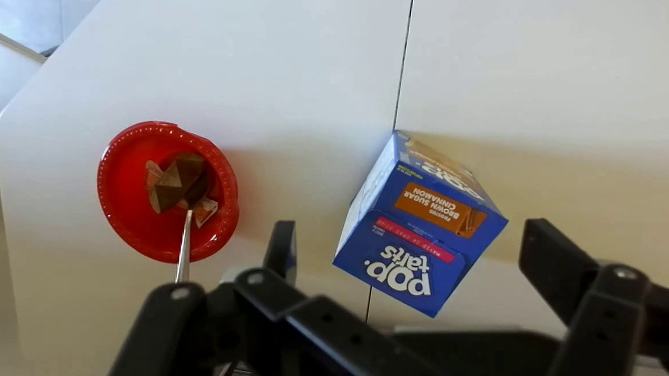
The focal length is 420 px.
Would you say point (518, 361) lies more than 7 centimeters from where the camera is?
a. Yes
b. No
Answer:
a. Yes
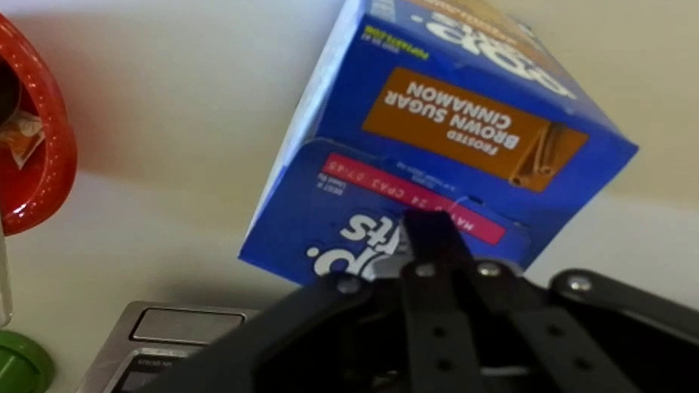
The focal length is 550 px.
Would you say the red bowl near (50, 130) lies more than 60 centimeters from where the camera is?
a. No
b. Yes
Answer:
a. No
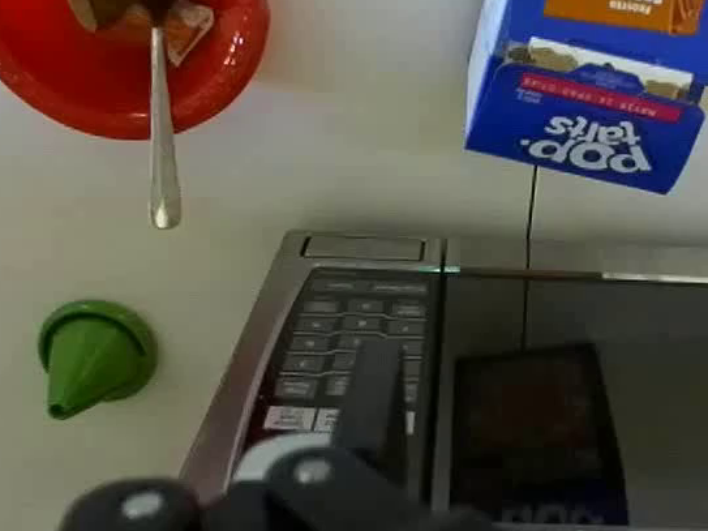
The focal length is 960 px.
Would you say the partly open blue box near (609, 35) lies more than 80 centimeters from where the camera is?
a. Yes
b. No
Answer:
b. No
